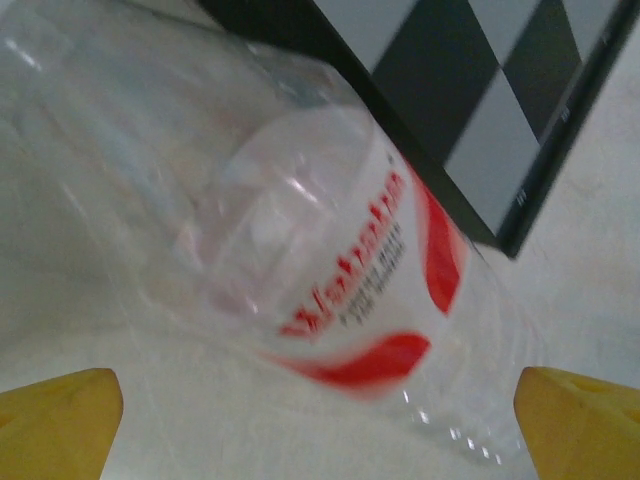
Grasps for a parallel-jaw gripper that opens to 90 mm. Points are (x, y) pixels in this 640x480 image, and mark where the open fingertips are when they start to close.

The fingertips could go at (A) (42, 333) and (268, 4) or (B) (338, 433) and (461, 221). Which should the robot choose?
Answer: B

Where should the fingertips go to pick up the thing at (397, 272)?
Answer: [[315, 417], [437, 191]]

